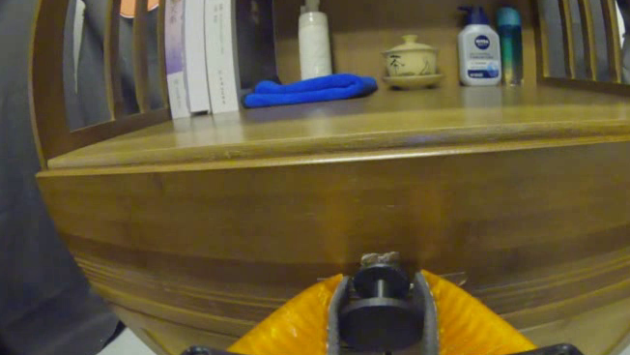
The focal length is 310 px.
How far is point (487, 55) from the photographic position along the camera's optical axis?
1.146 ft

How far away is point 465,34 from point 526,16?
5.22 inches

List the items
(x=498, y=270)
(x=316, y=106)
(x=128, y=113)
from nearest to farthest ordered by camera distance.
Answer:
(x=498, y=270) → (x=316, y=106) → (x=128, y=113)

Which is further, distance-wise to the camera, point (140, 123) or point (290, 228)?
point (140, 123)

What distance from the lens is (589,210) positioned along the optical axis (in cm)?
10.5

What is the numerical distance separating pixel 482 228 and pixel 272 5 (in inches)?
18.79

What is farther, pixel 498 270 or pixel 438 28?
pixel 438 28

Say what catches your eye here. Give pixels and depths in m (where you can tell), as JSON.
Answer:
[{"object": "dark knob", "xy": [379, 308], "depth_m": 0.101}, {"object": "drawer", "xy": [388, 227], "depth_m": 0.129}, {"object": "table", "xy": [379, 128]}]

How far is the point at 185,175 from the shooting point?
0.461ft

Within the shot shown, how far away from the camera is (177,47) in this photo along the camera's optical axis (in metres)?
0.328

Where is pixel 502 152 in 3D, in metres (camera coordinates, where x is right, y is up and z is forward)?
(0.073, 0.011, 0.105)

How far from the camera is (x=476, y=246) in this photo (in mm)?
125

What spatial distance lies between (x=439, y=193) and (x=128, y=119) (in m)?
0.323

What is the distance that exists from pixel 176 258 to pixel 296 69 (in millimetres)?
383

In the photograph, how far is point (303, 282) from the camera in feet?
0.494

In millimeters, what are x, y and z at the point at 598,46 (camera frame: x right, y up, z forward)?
(309, 168, 207)

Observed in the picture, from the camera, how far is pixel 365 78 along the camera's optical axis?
38.4cm

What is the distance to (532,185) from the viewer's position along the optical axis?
10.8 cm
